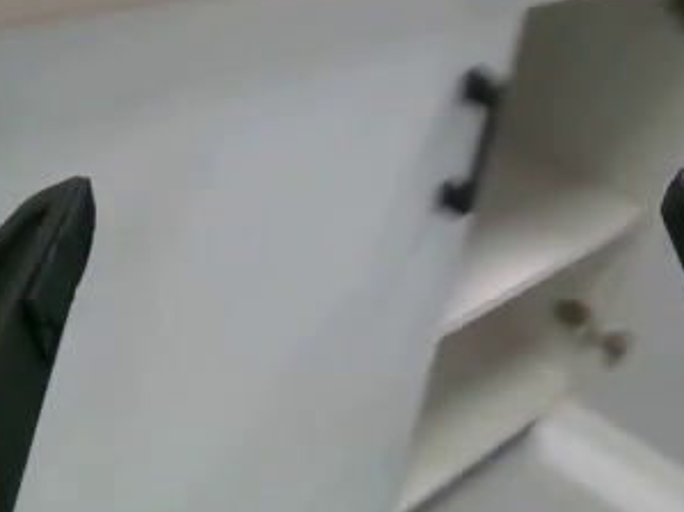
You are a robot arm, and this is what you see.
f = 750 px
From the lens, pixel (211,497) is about 20.4 inches away.
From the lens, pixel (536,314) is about 40.0 inches away.
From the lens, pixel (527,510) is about 38.6 inches away.
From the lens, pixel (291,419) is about 21.2 inches away.
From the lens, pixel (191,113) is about 13.3 inches away.
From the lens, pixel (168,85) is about 12.6 inches away.
